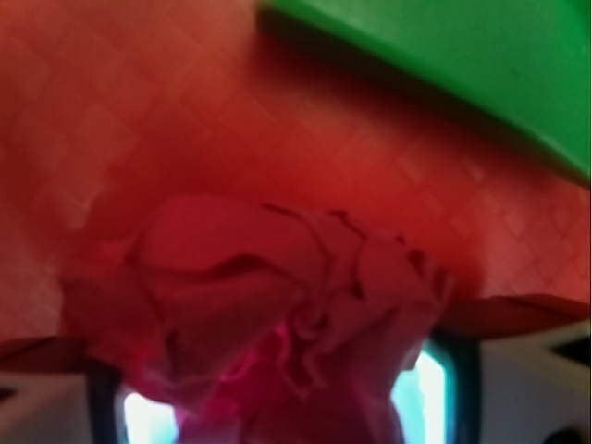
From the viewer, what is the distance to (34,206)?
0.06 m

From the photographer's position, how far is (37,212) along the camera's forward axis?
0.06 metres

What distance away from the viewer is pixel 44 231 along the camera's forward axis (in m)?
0.06
